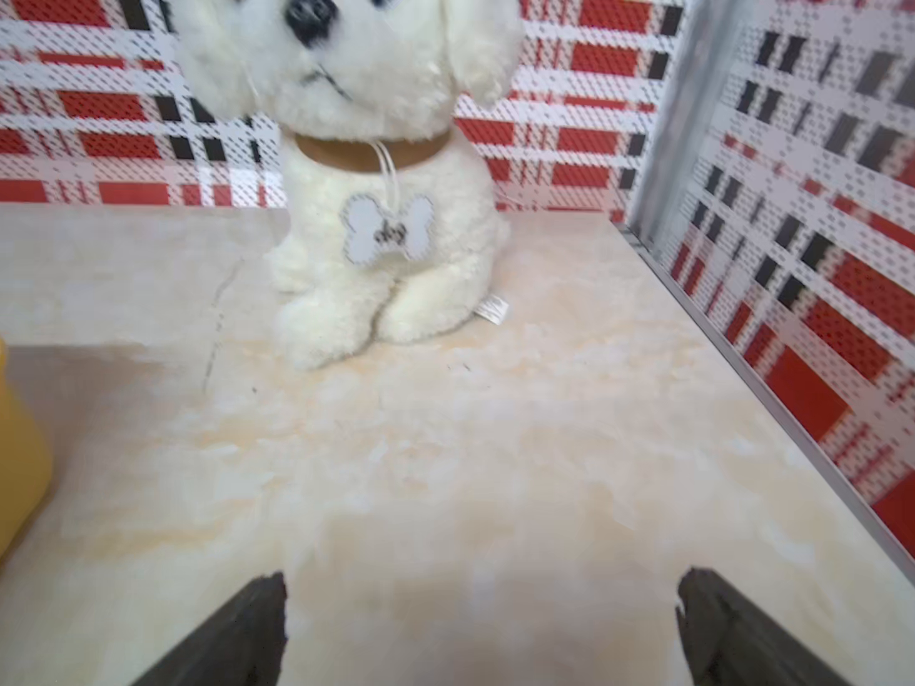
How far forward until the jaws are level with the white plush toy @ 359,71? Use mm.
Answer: Around 136mm to go.
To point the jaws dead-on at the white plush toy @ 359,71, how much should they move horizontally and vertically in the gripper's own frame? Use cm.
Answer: Go 4.9cm left and 11.2cm up.
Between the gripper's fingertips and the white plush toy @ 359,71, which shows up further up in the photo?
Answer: In the photo, the white plush toy @ 359,71 appears further up.
